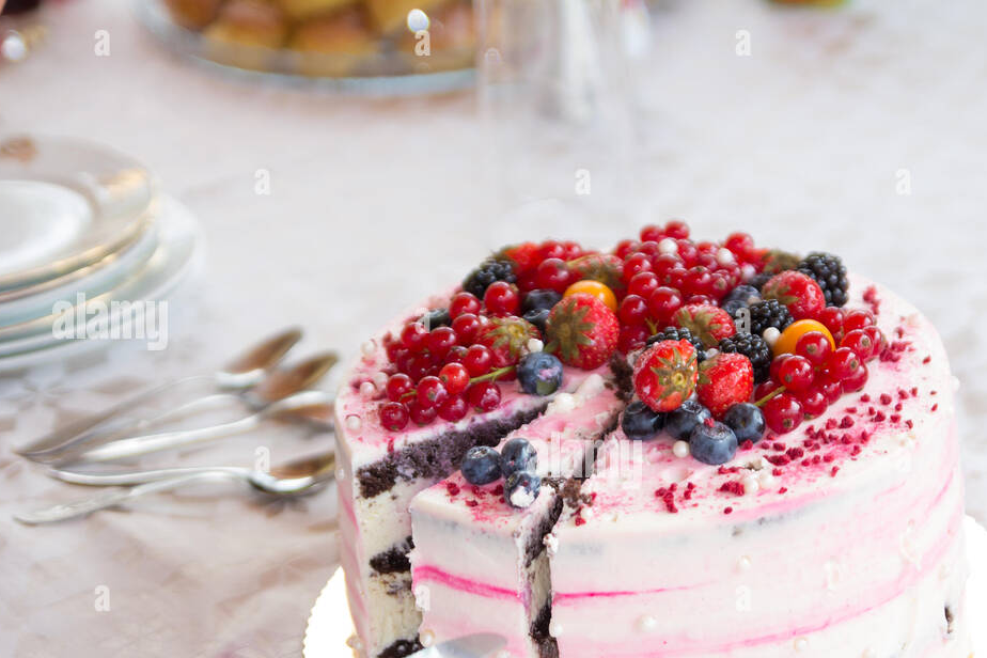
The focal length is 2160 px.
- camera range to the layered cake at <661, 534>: 69.2 centimeters.
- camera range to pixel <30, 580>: 88.0 centimeters.
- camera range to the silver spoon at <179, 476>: 92.3 centimeters.
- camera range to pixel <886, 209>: 113.7 centimeters.
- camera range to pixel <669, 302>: 76.7 centimeters.
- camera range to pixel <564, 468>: 72.6 centimeters.
